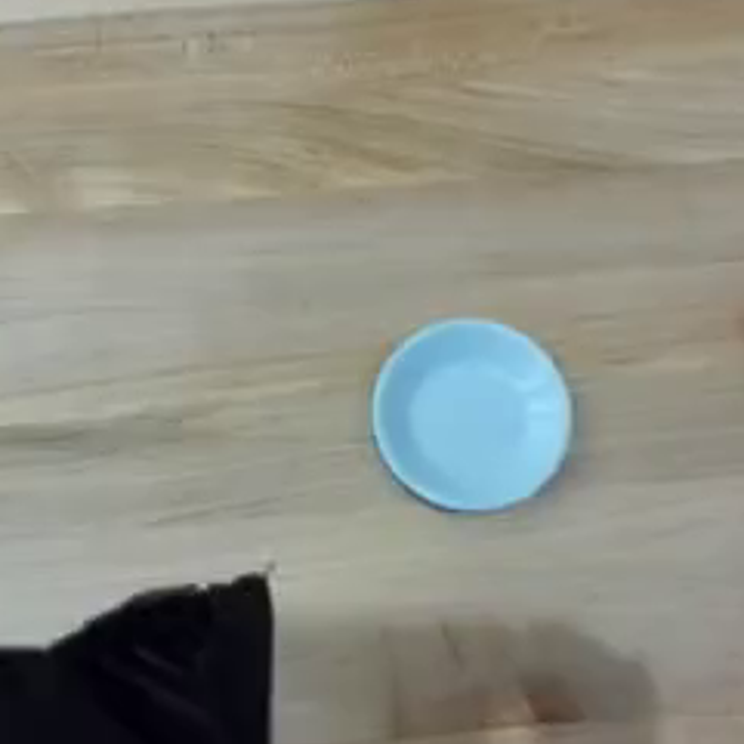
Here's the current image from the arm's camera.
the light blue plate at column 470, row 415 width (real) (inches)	3.1
